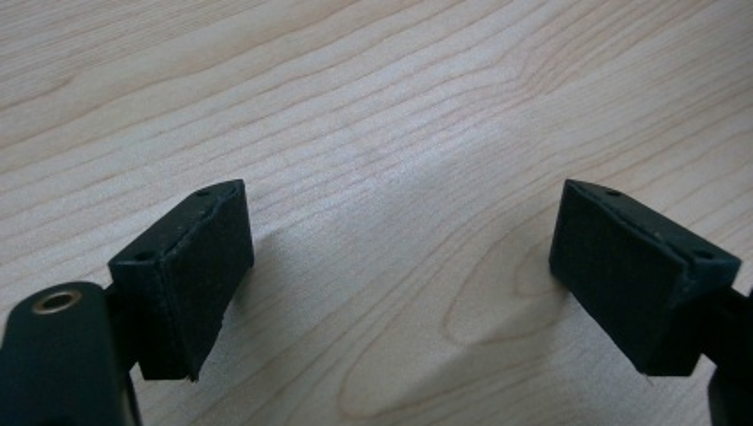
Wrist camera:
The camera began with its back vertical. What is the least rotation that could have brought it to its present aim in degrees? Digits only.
66
